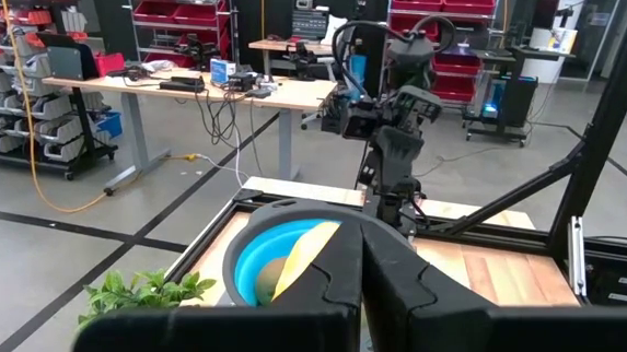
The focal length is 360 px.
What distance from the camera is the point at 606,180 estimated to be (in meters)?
3.078

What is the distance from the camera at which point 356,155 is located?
3.405m

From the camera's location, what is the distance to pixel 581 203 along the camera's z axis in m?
0.683

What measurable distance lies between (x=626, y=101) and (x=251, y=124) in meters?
3.574

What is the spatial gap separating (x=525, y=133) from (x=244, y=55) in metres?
3.783

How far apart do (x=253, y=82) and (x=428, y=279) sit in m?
2.376

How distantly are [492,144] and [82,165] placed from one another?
12.910ft

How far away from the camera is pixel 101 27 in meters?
5.186

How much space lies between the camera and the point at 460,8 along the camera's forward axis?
4.177 metres

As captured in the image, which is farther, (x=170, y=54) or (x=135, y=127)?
(x=170, y=54)

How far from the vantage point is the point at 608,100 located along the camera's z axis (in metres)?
0.598

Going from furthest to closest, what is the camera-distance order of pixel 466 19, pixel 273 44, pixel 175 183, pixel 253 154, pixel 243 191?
pixel 273 44 → pixel 466 19 → pixel 253 154 → pixel 175 183 → pixel 243 191

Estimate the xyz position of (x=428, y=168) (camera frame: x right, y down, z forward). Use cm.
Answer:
(104.7, -6.4, 318.5)

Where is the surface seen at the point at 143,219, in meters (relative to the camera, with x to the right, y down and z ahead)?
(-1.122, 0.287, 2.381)

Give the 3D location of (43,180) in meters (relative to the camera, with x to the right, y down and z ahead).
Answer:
(-2.063, 0.038, 2.766)

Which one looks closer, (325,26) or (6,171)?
(6,171)

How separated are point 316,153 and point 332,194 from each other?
8.100 ft

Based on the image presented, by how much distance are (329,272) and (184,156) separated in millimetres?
3413

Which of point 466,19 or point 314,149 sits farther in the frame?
point 466,19

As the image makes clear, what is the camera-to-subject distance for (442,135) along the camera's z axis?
4.015 metres

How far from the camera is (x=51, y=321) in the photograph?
5.312 feet

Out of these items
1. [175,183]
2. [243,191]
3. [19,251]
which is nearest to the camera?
[243,191]

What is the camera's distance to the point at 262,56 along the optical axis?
16.159 ft
